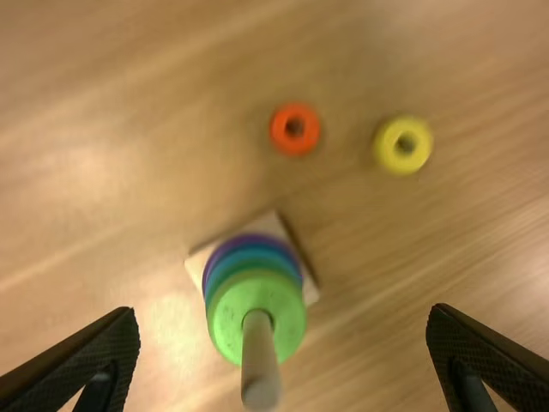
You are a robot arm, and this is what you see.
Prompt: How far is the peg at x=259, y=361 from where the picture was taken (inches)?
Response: Approx. 4.8 in

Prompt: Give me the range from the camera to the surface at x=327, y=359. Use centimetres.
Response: Approx. 29.9 cm

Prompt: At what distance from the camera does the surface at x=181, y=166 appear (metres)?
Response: Approx. 0.286 m

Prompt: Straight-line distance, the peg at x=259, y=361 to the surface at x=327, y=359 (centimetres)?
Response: Approx. 20.1 cm

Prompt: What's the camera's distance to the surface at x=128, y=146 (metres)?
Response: Approx. 0.282 m

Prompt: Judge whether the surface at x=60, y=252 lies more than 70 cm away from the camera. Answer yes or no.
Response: No

